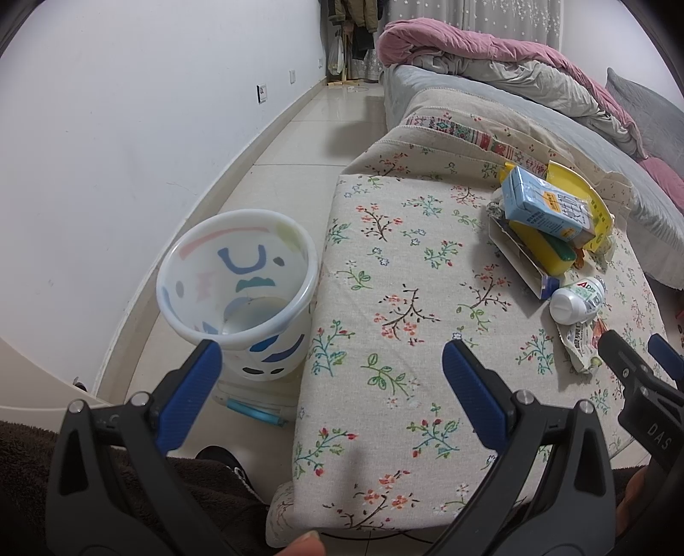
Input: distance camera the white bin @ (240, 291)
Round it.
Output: Roughly 0.42m
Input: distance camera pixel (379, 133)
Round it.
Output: Roughly 1.23m
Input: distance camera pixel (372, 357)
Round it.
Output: Roughly 0.19m
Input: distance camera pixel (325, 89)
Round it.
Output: Roughly 2.03m
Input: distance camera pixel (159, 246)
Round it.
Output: Roughly 0.58m
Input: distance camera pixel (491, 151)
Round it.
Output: Roughly 0.30m
